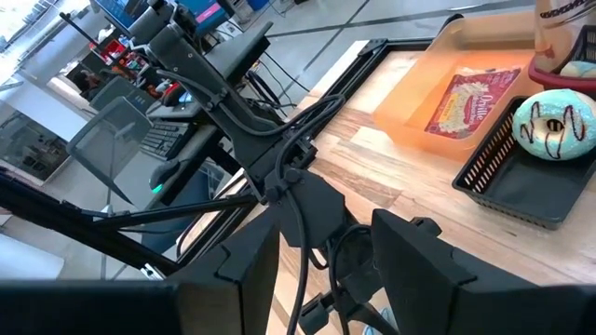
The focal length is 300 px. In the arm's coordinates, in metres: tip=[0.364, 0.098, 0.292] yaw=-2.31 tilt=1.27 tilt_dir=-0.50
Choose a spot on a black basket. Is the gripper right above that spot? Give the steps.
Black basket: pixel (526, 186)
Going straight down, the gripper lands: below the picture
Offset right in the picture ~ 0.109 m
Offset up in the picture ~ 0.192 m
Picture right, in the arm's axes = (cos(yaw), sin(yaw)) = (cos(-2.31), sin(-2.31)) = (-0.674, -0.739)
Picture up, in the arm's axes = (-sin(yaw), cos(yaw)) = (0.739, -0.674)
Move = offset right * picture right + offset up * picture up = 0.109 * (-0.674, -0.739) + 0.192 * (0.739, -0.674) = (0.068, -0.210) m
Target = tip + move = (0.364, 0.098) + (0.068, -0.210) = (0.432, -0.112) m
Length of the move = sqrt(0.068**2 + (-0.210)**2) = 0.221 m
Lined up (within 0.02 m)? 0.221 >= 0.02, so no
